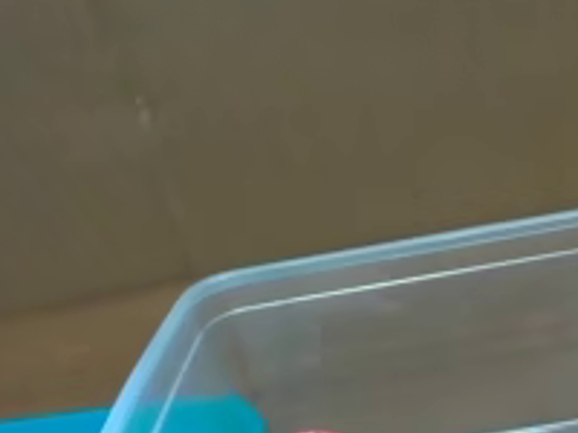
The spot at pixel <524, 41> lies at roughly 58.2 cm from the camera.
The spot at pixel <62, 53> lies at roughly 61.6 cm from the camera.
The spot at pixel <455, 145> lies at roughly 61.3 cm from the camera.
